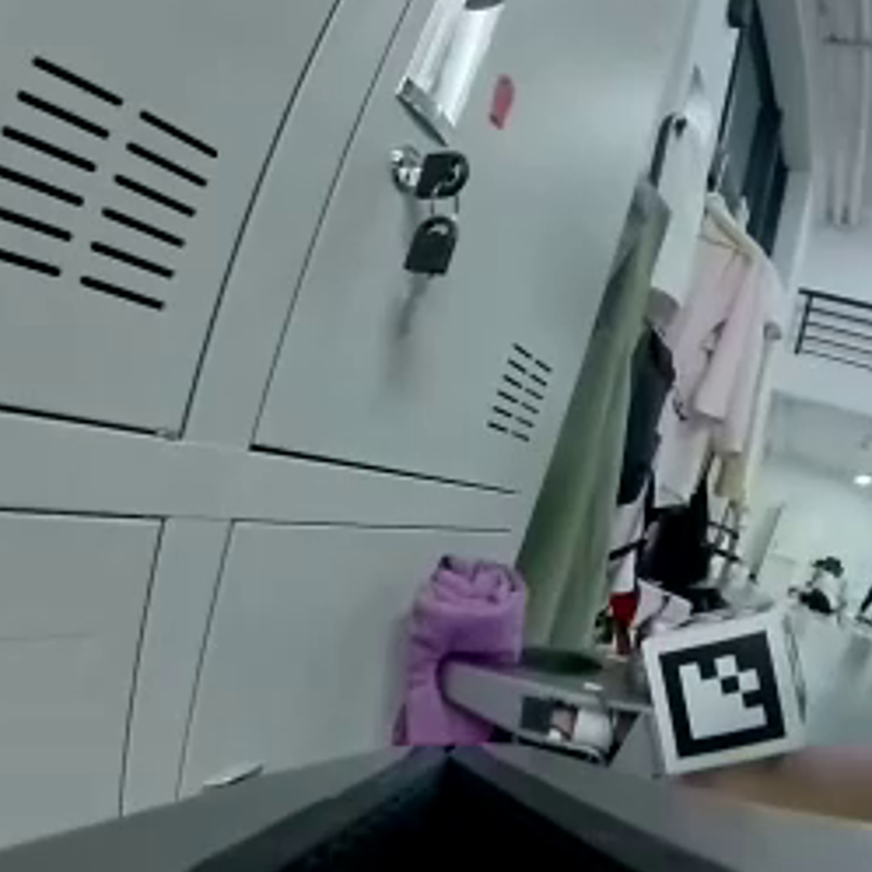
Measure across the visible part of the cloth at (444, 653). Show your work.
Real size ≈ 6.4 cm
Opposite edges: (406, 649), (513, 661)
Size in pixels = √((513 - 406)² + (661 - 649)²) = 108 px
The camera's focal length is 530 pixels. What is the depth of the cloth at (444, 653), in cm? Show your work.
Distance from the camera = focal length × real size / size in pixels = 530 × 6.4 / 108 = 31.4 cm
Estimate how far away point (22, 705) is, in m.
0.16
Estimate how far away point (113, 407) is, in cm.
15.9
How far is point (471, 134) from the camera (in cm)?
24.6
